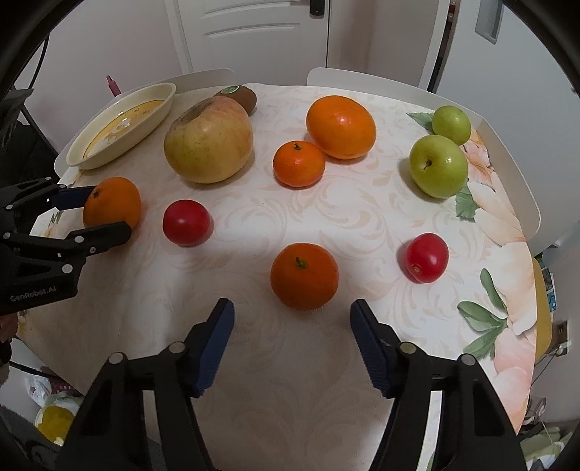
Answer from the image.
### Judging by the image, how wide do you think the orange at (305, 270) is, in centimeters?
The orange at (305, 270): about 3.4 centimeters.

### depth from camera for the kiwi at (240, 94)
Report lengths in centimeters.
Somewhere near 18.8 centimeters.

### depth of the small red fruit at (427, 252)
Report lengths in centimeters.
I'd estimate 11.2 centimeters.

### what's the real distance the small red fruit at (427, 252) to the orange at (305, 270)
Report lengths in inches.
Close to 2.9 inches.

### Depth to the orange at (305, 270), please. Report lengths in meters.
0.102 meters.

